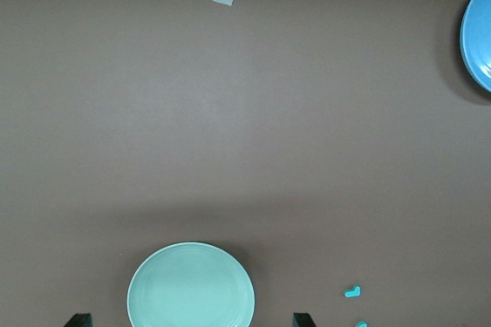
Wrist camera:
**Question for the scene: gripper goes 17 centimeters ahead in its facing direction — is the green plate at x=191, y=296 still beyond it? Reply YES or NO.**
YES

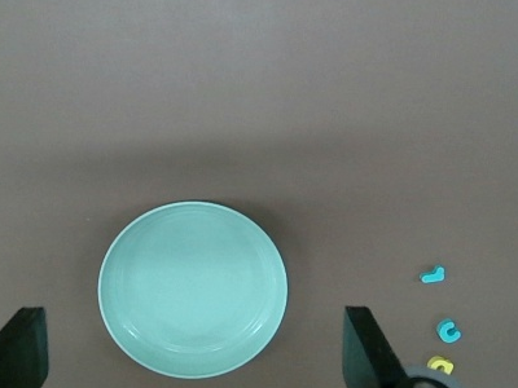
**Question for the scene: gripper goes 30 centimeters ahead in its facing direction — is the green plate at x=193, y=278 still beyond it? Reply YES or NO.**
YES

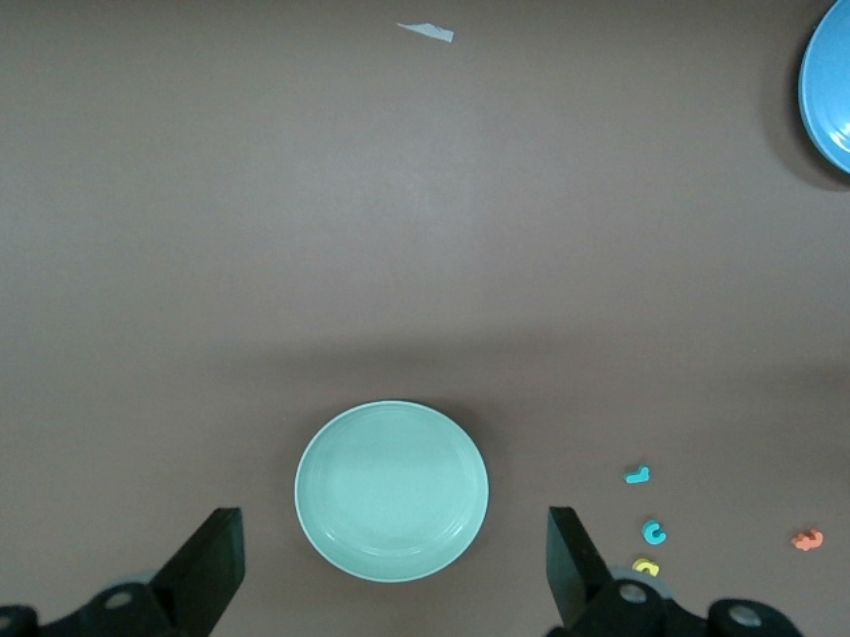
**Question for the scene: gripper goes 20 centimeters ahead in its facing direction — is the green plate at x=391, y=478 still beyond it? Reply YES or NO.**
YES

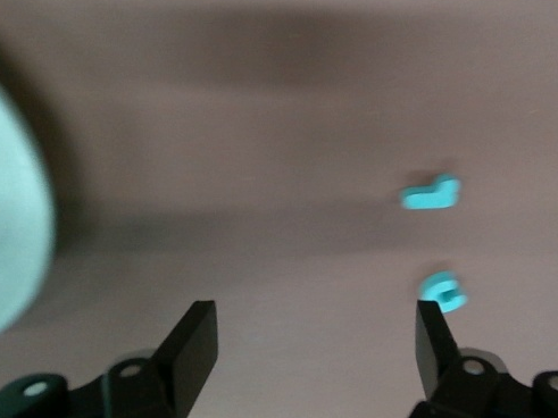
**Question for the scene: gripper goes 2 centimeters ahead in its facing direction — is the green plate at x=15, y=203 still beyond it? Reply YES or NO.**
YES

